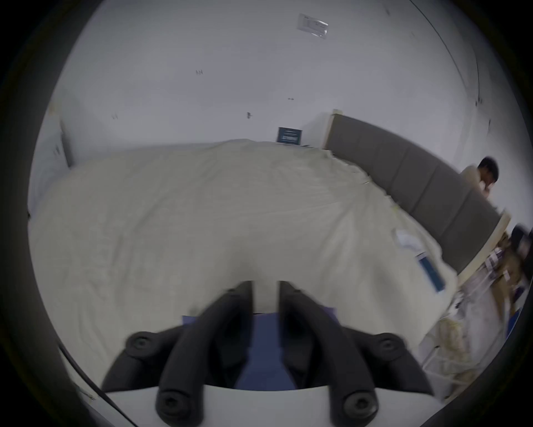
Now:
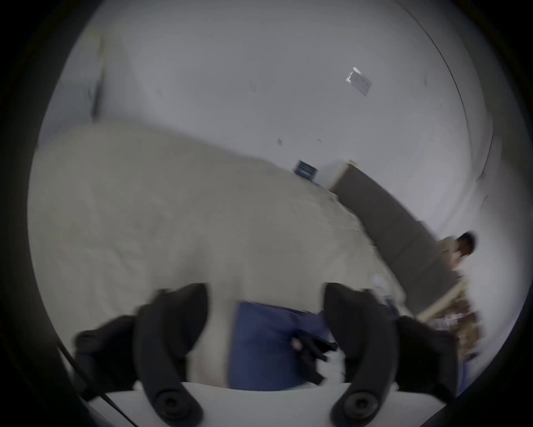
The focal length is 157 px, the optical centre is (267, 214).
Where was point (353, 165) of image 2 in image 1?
[340, 113]
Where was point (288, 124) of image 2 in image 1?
[251, 97]
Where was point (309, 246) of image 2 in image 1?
[296, 220]
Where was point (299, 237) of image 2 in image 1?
[281, 212]
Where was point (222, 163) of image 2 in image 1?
[188, 162]
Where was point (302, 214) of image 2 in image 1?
[286, 183]
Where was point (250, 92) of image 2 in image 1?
[199, 82]
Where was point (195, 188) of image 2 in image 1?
[154, 199]
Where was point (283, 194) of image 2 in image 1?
[261, 168]
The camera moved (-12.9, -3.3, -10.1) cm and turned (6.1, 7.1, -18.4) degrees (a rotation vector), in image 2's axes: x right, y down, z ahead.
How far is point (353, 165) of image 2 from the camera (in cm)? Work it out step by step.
In image 1: (340, 113)
Lens distortion: too large to triangulate
Depth by eye ≈ 112.2 cm
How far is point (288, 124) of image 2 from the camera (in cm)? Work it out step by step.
In image 1: (251, 97)
Lens distortion: too large to triangulate
Depth by eye ≈ 99.2 cm
